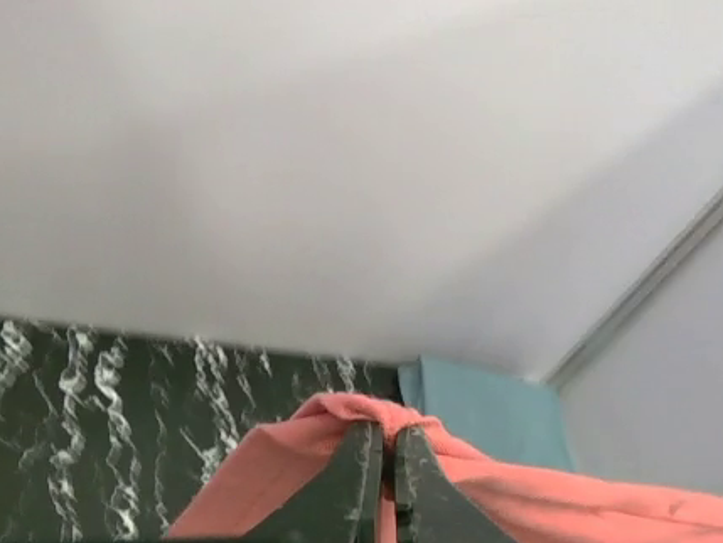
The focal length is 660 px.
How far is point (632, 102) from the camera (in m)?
0.812
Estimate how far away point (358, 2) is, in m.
0.628
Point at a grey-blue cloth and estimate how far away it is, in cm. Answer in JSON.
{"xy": [501, 413], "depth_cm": 104.2}
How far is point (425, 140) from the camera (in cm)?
77.1
